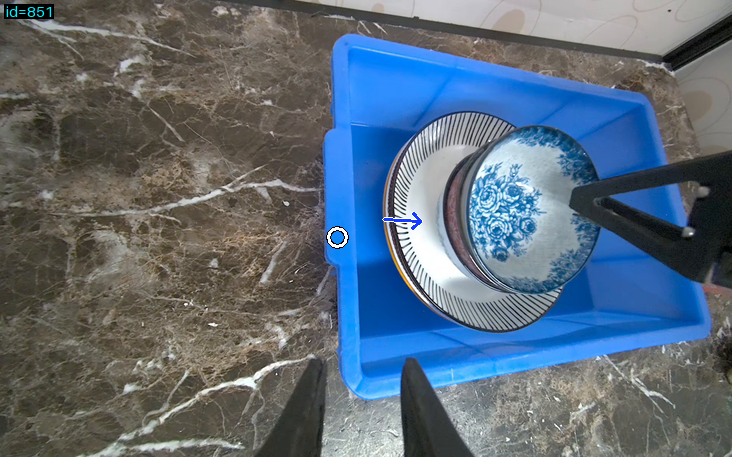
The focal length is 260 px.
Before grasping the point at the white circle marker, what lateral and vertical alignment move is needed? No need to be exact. Left by 15 mm and up by 7 mm.
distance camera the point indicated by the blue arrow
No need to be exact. 255 mm.
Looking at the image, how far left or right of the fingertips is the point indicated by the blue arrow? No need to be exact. Right by 60 mm.
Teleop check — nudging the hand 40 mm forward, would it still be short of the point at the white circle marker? Yes.
